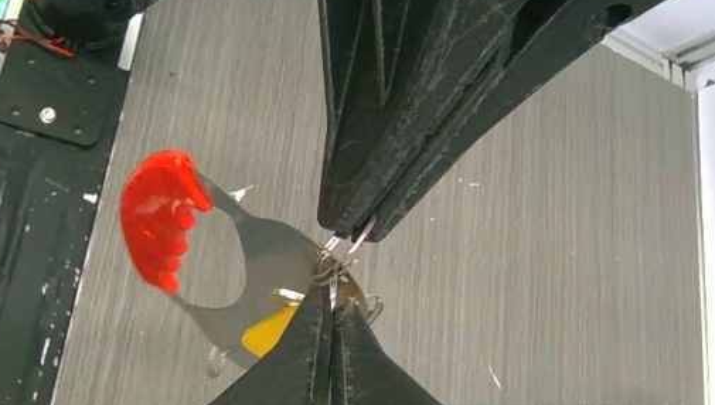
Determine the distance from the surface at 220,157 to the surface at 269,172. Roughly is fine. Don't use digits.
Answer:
four centimetres
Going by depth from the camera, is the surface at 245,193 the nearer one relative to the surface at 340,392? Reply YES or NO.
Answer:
NO
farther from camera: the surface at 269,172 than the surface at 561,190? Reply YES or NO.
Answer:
NO
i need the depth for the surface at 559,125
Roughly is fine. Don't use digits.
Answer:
seventy centimetres
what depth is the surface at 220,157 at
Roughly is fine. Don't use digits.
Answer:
forty-eight centimetres
